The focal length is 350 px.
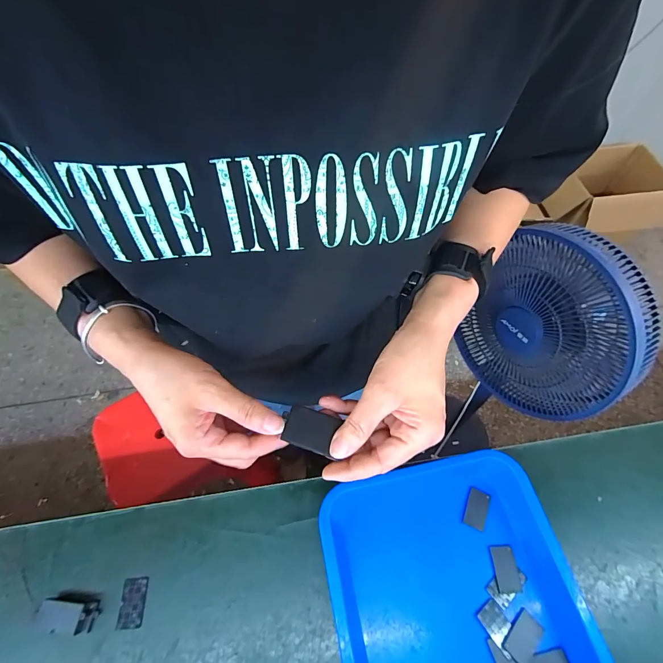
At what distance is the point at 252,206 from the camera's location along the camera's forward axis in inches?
8.52

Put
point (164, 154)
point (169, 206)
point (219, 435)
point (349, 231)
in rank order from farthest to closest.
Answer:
point (219, 435), point (349, 231), point (169, 206), point (164, 154)

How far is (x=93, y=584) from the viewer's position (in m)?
0.426

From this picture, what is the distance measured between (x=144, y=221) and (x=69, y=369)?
147.1cm

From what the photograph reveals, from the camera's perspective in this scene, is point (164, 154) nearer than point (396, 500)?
Yes

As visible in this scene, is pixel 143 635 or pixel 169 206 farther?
pixel 143 635

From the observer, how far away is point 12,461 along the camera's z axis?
1184mm

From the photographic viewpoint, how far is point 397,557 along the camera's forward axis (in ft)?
1.462

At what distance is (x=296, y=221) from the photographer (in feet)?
0.741

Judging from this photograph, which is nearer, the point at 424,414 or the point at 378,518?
the point at 424,414

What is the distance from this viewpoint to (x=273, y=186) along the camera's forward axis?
0.210m

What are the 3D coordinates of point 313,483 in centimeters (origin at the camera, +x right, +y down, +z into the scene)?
(-2.6, 21.0, 48.0)

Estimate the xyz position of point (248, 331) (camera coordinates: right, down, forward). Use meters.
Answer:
(-0.066, 0.000, 0.276)

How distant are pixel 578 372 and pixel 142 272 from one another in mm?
550

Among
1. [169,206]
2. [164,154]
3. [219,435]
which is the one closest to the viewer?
[164,154]

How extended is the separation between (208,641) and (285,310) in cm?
41.1

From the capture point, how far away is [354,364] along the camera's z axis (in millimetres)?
392

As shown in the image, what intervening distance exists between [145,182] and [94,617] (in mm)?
504

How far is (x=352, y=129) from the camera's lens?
18.9cm

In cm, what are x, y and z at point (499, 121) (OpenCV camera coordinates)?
(10.3, -12.8, 21.1)

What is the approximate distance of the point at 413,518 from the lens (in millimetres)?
468

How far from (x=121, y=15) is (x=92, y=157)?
0.065 metres

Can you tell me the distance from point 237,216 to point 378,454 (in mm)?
190
